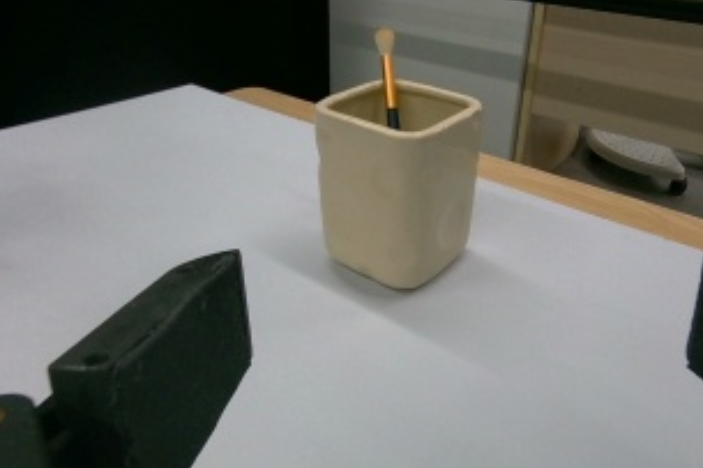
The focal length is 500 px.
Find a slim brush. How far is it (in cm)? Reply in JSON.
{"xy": [388, 74], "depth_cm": 32.4}
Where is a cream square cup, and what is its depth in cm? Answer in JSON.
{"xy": [399, 180], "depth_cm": 26.5}
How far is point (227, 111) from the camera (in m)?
0.58
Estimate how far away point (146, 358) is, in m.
0.06
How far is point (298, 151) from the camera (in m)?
0.50
